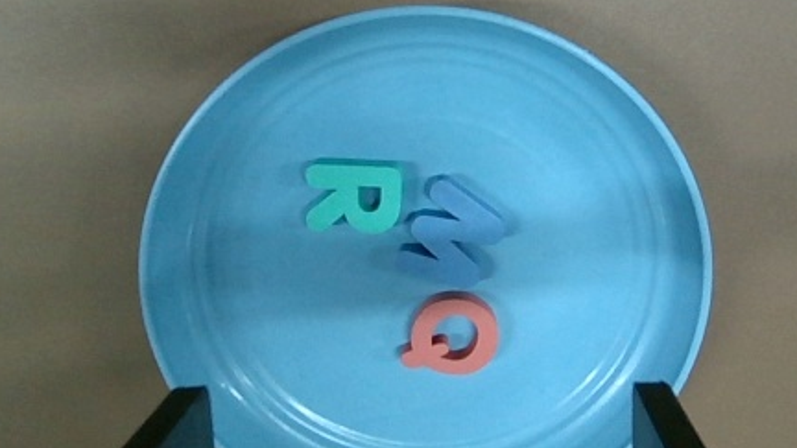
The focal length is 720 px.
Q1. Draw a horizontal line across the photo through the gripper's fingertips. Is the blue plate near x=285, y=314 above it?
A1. Yes.

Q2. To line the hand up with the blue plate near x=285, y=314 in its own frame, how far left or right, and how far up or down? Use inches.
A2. 2.3 inches left; 0.8 inches down.

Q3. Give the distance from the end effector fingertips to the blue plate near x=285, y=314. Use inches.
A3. 4.7 inches.

